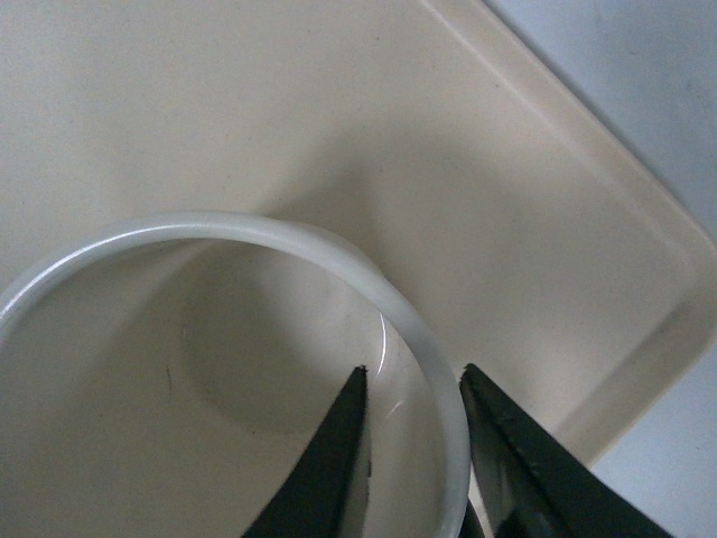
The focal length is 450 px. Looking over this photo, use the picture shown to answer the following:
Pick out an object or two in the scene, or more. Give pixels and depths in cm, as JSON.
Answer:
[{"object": "mug", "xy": [224, 370], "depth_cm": 15.8}, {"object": "plate", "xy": [538, 201], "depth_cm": 16.4}]

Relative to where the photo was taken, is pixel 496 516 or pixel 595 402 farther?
pixel 595 402

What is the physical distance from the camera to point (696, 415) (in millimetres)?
175

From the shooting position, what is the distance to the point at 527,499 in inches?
2.64

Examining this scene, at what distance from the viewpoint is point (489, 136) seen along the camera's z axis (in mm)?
161

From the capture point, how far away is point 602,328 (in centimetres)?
17.1

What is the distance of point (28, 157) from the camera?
0.16m

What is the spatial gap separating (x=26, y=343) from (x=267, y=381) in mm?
84

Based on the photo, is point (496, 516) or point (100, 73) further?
point (100, 73)

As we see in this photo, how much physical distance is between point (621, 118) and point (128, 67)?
7.02 inches

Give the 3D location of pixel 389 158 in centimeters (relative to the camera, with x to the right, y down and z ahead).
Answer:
(1.1, -4.2, 16.1)

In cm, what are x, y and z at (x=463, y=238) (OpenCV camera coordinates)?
(3.9, -1.3, 16.5)

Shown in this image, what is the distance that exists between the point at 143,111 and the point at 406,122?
3.70 inches

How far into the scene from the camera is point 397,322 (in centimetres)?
8.2

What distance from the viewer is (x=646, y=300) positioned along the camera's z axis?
0.17m

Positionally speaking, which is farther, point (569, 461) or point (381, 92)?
point (381, 92)

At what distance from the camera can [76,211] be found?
16.3 cm
